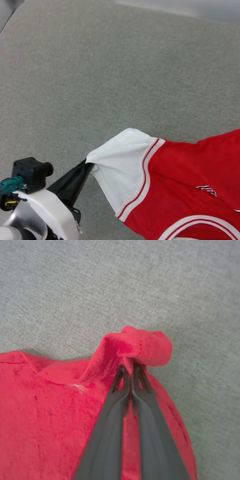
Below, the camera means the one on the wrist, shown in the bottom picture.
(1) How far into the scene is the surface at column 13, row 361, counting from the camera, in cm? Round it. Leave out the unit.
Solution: 14
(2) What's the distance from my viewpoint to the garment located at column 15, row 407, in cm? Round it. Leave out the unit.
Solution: 14
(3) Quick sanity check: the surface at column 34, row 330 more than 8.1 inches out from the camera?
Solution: No.
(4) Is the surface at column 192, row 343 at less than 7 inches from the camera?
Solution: Yes.
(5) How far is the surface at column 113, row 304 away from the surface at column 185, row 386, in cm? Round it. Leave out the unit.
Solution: 8
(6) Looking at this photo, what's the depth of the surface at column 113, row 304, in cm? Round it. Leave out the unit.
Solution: 13
